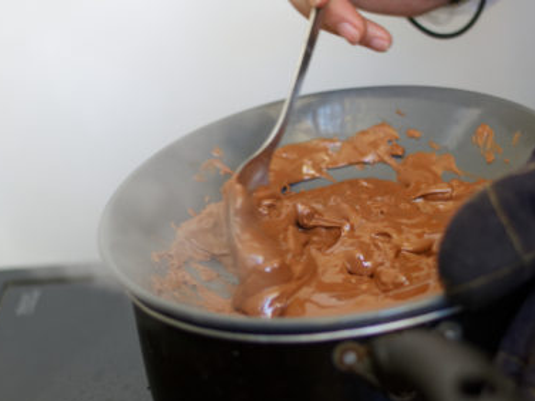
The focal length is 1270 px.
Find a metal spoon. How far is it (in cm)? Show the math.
Location: (266, 150)
Endpoints: (249, 189), (322, 10)
Span in the image = √((322 − 249)² + (189 − 10)²) = 193 px
Real span ≈ 9.0 cm
Distance from the camera = focal length × real span ÷ span in the image = 1270 × 9.0 ÷ 193 = 59.2 cm
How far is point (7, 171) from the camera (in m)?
0.718
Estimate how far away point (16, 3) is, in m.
0.670
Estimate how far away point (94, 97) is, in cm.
70.0
